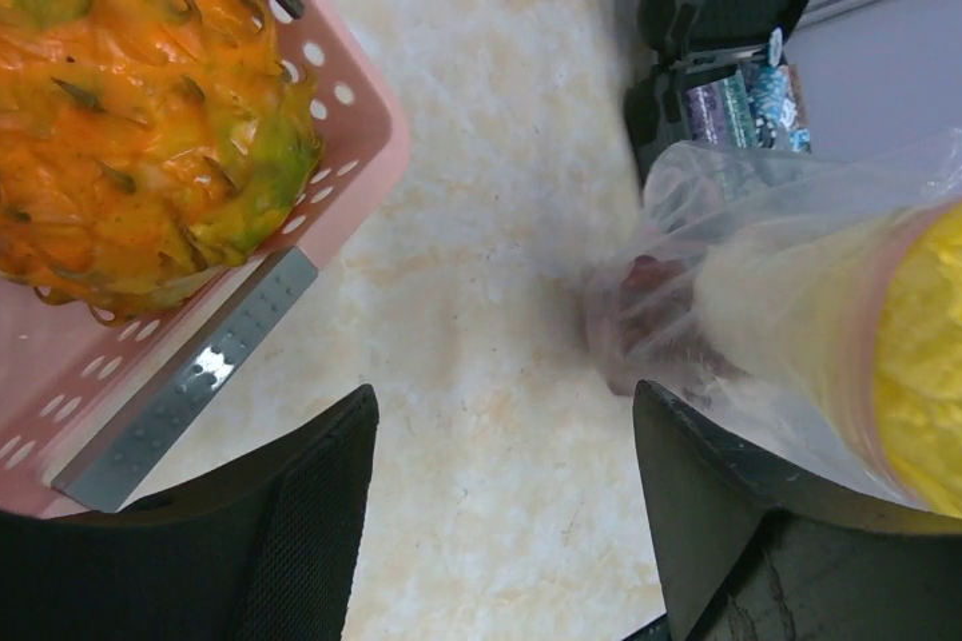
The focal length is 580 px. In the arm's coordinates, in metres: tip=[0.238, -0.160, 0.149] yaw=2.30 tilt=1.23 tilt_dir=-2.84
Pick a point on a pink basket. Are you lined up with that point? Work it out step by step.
Pink basket: pixel (40, 374)
Where the gripper would land if lowered straight down: (259, 402)
Error right in the image: about -0.074 m
Error up in the image: about 0.007 m
Image right, in the arm's axes = (cos(yaw), sin(yaw)) = (cos(2.30), sin(2.30)) = (-0.666, 0.746)
Image up, in the arm's axes = (-sin(yaw), cos(yaw)) = (-0.746, -0.666)
Move = error right * image right + error up * image up = -0.074 * (-0.666, 0.746) + 0.007 * (-0.746, -0.666) = (0.044, -0.060) m
Target = tip + move = (0.238, -0.160) + (0.044, -0.060) = (0.282, -0.220) m
Distance to move = sqrt(0.044^2 + (-0.060)^2) = 0.074 m
Lined up (within 0.02 m)? 0.074 >= 0.02, so no
